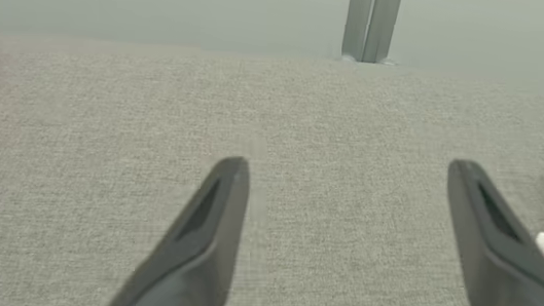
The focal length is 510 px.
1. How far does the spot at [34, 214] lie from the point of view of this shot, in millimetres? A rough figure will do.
Approximately 259 mm.
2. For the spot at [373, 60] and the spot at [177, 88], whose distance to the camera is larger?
Probably the spot at [373, 60].
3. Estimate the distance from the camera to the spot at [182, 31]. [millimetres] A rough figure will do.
It's about 741 mm away.
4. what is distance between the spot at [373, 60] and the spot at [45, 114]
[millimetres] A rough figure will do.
Estimated: 551 mm.
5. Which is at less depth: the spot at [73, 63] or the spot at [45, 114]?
The spot at [45, 114] is closest.
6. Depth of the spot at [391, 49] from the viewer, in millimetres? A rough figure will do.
About 765 mm from the camera.
